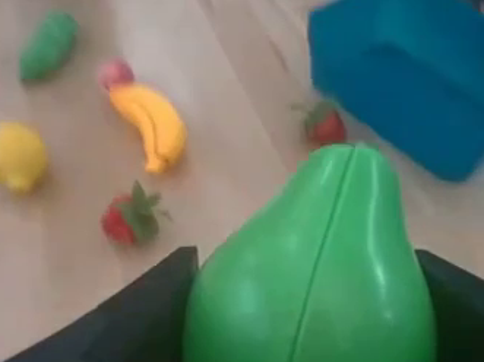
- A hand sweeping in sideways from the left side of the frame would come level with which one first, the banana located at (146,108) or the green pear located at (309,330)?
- the banana
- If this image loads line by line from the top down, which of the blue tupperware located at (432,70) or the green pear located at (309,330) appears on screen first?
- the blue tupperware
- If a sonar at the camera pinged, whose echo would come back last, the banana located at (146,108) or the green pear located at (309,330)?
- the banana
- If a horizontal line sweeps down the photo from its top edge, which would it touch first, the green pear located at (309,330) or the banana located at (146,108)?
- the banana
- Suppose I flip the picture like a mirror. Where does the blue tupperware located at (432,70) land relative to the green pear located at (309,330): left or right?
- left
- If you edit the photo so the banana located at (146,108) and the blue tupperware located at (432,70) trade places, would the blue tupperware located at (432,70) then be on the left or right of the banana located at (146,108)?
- left
